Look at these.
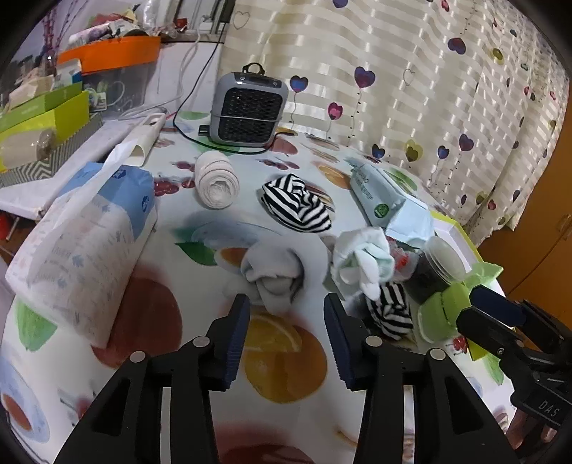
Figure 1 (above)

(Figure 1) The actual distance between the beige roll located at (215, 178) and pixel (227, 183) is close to 13 mm.
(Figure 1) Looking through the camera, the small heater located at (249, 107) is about 294 mm away.
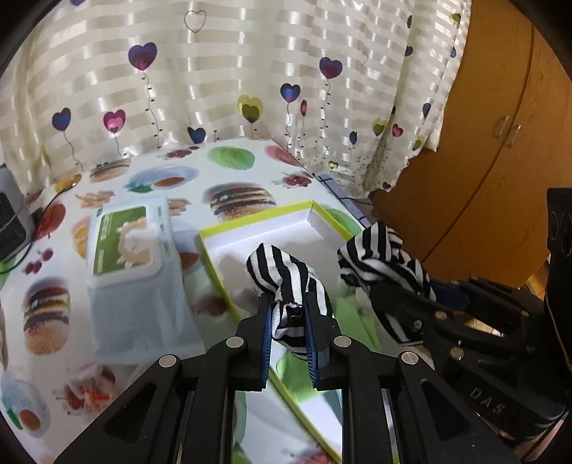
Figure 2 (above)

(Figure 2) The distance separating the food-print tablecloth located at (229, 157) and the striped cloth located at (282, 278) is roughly 338 mm.
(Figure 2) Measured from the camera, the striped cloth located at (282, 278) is 119 mm away.
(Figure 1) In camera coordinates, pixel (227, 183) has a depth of 209 mm.
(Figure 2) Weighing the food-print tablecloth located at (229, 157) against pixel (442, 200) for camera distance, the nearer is the food-print tablecloth located at (229, 157).
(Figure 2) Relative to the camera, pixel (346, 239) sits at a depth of 253 mm.
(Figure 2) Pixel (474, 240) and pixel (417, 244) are 282 mm apart.
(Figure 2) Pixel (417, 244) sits 857 mm from the camera.
